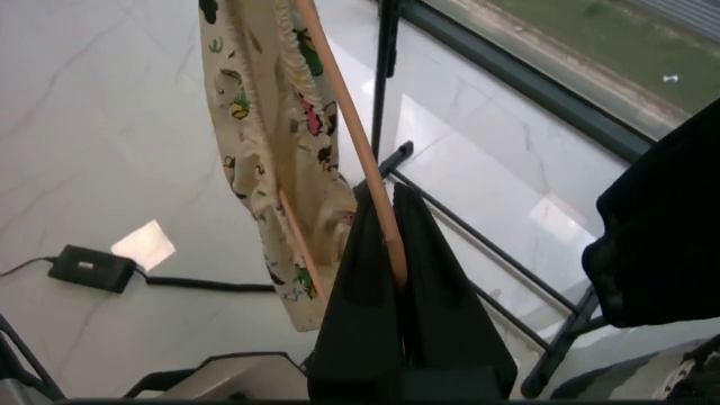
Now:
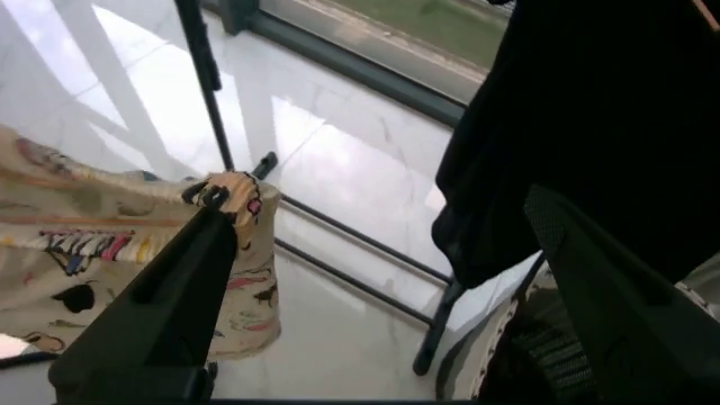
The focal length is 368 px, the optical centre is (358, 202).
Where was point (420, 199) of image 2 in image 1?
[557, 217]
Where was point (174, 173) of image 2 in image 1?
hidden
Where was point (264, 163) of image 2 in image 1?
[402, 151]
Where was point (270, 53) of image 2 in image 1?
[418, 41]
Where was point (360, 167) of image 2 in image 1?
[495, 170]
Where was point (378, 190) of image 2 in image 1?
[511, 199]
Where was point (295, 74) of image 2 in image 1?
[440, 65]
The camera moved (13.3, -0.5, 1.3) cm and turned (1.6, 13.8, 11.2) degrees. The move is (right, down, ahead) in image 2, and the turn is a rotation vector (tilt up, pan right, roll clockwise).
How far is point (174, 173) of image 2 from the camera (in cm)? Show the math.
Match in image 1: hidden, so can't triangulate
Depth ≈ 127.3 cm
